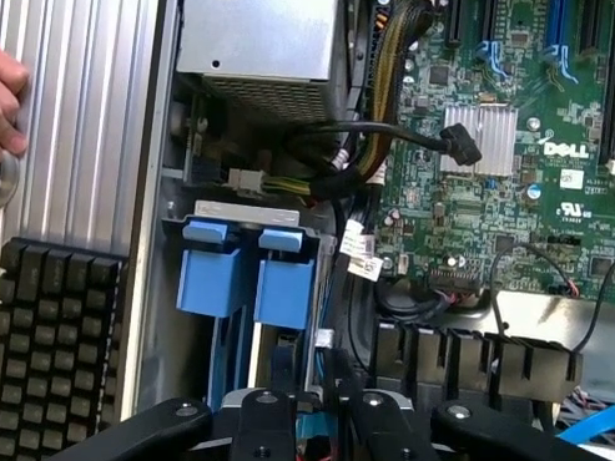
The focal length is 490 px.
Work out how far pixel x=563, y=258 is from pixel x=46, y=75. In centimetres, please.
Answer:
Close to 39.9 centimetres.
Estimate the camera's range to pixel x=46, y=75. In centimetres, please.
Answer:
Around 37.6 centimetres.
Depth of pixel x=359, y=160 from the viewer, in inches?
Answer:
I'd estimate 10.2 inches.
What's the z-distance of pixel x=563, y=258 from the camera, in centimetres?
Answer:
Roughly 31.6 centimetres.
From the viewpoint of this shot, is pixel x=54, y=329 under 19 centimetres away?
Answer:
No
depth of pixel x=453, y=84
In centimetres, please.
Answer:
32.4 centimetres or so.
